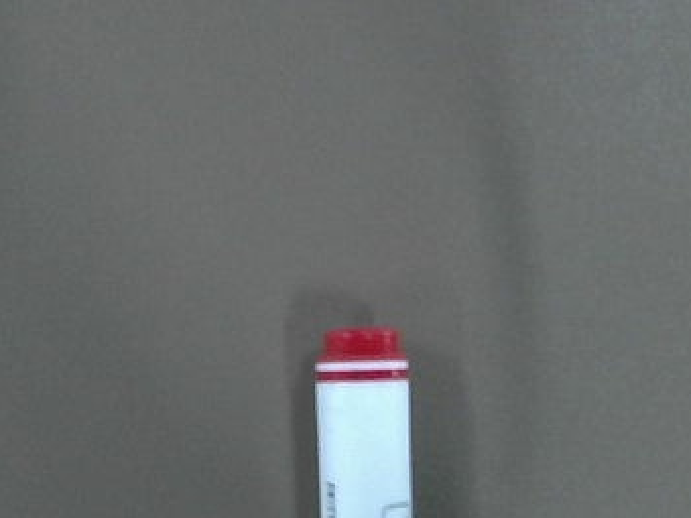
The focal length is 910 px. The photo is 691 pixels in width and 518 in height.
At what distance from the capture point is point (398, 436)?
0.148m

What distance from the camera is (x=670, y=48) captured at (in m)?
0.166

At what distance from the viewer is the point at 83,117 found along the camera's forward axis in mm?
164

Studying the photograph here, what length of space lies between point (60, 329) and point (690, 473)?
0.372 feet

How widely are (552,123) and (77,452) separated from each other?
10.2 centimetres

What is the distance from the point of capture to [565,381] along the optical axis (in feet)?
0.526

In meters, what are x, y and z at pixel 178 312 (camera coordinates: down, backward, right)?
(0.009, -0.161, -0.030)

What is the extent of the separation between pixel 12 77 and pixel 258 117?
45 millimetres

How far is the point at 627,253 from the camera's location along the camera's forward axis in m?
0.163

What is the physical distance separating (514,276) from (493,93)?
0.107 feet

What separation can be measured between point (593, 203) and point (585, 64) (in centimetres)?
2.5

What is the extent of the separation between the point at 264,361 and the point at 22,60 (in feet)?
0.228

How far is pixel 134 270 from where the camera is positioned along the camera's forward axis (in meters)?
0.162

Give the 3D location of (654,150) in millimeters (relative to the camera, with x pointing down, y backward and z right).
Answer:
(-19, -165, 54)

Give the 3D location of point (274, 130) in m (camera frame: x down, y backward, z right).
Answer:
(-0.023, -0.164, -0.013)

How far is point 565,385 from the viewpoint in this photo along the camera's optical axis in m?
0.160

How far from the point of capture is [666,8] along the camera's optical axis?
16.7 cm

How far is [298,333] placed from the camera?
161mm
